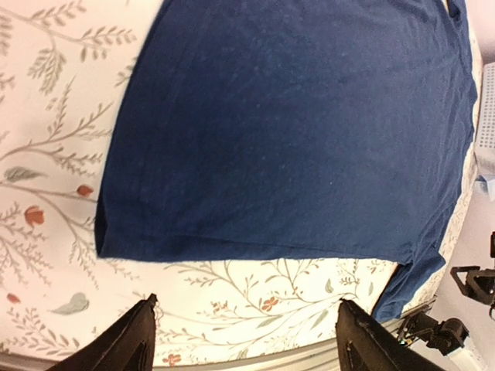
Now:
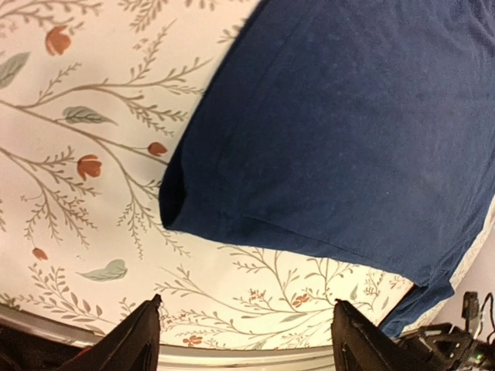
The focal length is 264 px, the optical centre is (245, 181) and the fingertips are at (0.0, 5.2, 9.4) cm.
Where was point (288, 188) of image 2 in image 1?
[214, 201]
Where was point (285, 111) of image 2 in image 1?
[191, 132]
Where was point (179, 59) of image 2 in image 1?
[85, 109]
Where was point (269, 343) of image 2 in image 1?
[252, 350]
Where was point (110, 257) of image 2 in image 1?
[71, 292]
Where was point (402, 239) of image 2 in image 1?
[365, 223]
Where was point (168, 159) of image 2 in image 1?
[97, 197]
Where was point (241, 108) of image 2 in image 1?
[148, 139]
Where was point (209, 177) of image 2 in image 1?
[131, 206]
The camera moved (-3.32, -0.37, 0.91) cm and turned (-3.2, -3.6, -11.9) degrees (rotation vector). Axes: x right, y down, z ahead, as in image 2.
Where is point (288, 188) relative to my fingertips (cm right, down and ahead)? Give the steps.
In image 1: (214, 201)
Lens distortion: small
Corrected for the turn = (214, 201) rotated by (3.2, 3.6, 11.9) degrees = (229, 181)
Parallax in x = 229 - 288 = -59 px
Pixels from centre = 229 - 245 = -16 px
Depth = (focal length * move right - pixels from centre * move ahead) / parallax = (264 * (-3.32) - (-16) * 0.91) / (-59) = (-876.48 - (-14.56)) / (-59) = -861.92 / (-59) = 14.6 cm
Right of the camera = (x - centre x) * depth / focal length = (288 - 245) * 14.6 / 264 = 2.4 cm
Down from the camera = (y - centre y) * depth / focal length = (188 - 181) * 14.6 / 264 = 0.4 cm
From the fingertips = (right, down, depth) - fingertips = (2.4, 0.4, 14.6) - (0.0, 5.2, 9.4) = (2.4, -4.8, 5.2) cm
Is that point where the fingertips would close? no
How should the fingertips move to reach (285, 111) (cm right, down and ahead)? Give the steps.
In image 1: (191, 132)
Lens distortion: small
Corrected for the turn = (191, 132) rotated by (3.2, 3.6, 11.9) degrees = (220, 109)
Parallax in x = 220 - 285 = -65 px
Pixels from centre = 220 - 245 = -25 px
Depth = (focal length * move right - pixels from centre * move ahead) / parallax = (264 * (-3.32) - (-25) * 0.91) / (-65) = (-876.48 - (-22.75)) / (-65) = -853.73 / (-65) = 13.1 cm
Right of the camera = (x - centre x) * depth / focal length = (285 - 245) * 13.1 / 264 = 2.0 cm
Down from the camera = (y - centre y) * depth / focal length = (111 - 181) * 13.1 / 264 = -3.5 cm
From the fingertips = (right, down, depth) - fingertips = (2.0, -3.5, 13.1) - (0.0, 5.2, 9.4) = (2.0, -8.7, 3.7) cm
Is that point where the fingertips would close? no
